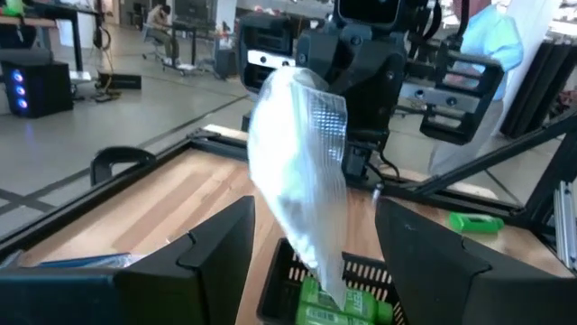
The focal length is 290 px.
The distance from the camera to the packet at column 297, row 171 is five inches.
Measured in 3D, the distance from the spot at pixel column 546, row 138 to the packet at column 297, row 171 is twenty-three inches.
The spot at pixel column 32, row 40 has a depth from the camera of one hundred thirteen inches.
